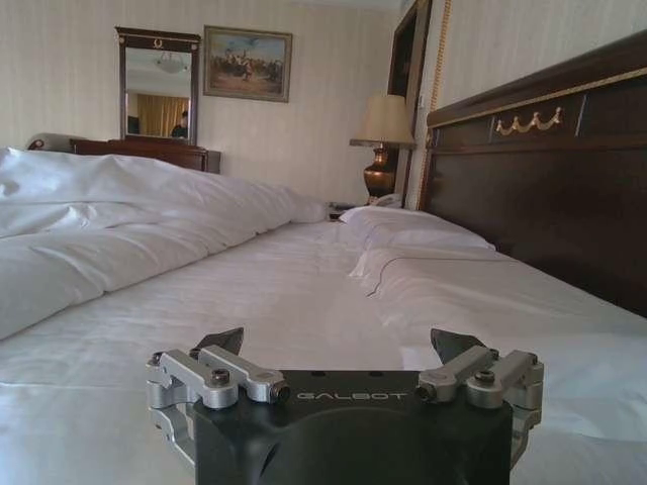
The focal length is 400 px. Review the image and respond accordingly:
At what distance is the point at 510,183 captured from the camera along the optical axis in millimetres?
1240

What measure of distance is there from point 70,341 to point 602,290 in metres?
1.012

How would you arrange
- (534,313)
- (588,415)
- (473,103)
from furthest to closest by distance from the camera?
(473,103)
(534,313)
(588,415)

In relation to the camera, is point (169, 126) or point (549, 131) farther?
point (169, 126)

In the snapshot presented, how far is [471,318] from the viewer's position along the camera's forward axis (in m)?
0.566

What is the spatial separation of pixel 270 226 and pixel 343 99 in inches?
98.89

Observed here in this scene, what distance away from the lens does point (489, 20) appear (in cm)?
156.3

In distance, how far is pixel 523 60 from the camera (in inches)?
50.46

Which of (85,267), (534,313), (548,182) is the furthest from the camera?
(548,182)

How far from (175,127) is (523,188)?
10.755 ft

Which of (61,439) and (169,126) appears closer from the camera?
(61,439)

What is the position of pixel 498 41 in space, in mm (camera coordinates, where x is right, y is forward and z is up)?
(677, 1473, 767)

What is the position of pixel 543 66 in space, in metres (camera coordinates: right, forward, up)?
(0.667, 1.163, 0.534)

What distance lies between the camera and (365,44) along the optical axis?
3535mm

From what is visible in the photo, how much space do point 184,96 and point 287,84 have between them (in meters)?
0.944

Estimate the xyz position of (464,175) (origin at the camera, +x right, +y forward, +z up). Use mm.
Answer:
(594, 1606, 287)

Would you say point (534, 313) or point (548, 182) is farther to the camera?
point (548, 182)

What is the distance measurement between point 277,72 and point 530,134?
2910 mm

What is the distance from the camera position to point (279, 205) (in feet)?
4.909

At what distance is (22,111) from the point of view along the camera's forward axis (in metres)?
3.613

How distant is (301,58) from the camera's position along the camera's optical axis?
11.657ft

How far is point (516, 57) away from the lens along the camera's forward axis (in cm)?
133.0

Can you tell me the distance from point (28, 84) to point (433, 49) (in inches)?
139.61
